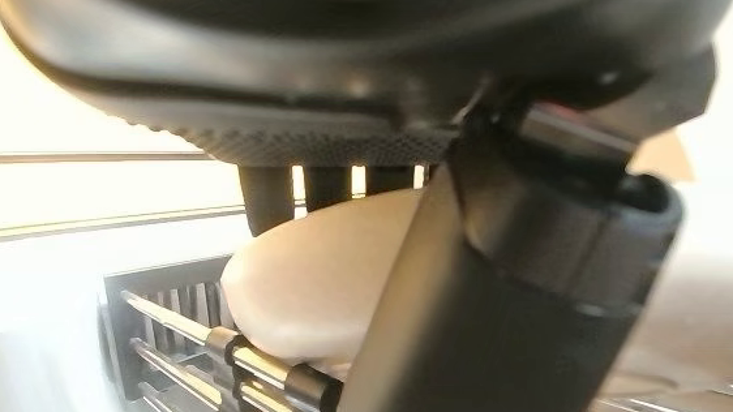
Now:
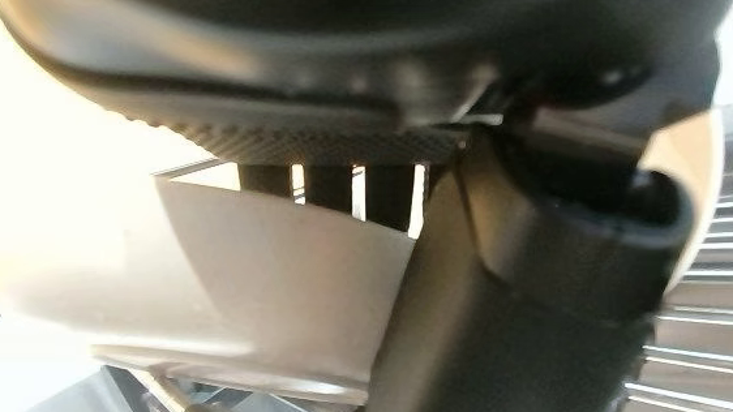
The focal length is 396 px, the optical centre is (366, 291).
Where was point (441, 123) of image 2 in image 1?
on the gripper
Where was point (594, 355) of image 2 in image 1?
on the gripper
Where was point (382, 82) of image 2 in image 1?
on the gripper
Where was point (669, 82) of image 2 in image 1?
on the gripper
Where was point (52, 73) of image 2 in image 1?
on the gripper
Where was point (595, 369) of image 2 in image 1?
on the gripper
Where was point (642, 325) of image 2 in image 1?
on the gripper
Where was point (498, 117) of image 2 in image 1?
on the gripper
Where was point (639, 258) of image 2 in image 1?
on the gripper
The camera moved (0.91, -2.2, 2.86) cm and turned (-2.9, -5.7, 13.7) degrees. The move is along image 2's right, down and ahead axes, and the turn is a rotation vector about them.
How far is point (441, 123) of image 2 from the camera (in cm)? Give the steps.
Match in image 1: it moves with the camera, so can't triangulate
Depth by eye ≈ 6.3 cm
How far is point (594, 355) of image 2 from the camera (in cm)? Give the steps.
Match in image 1: it moves with the camera, so can't triangulate
Depth by eye ≈ 6.1 cm
